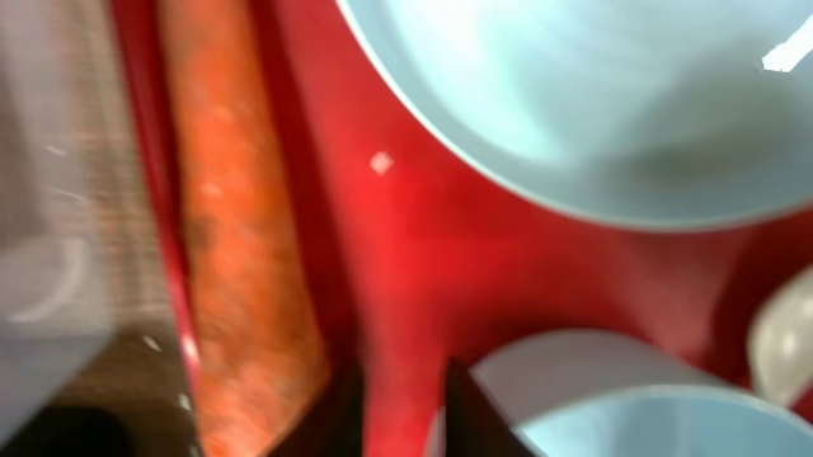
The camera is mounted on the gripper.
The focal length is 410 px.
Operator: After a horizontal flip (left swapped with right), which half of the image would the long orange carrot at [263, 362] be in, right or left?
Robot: right
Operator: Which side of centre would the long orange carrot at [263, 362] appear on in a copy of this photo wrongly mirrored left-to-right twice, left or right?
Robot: left
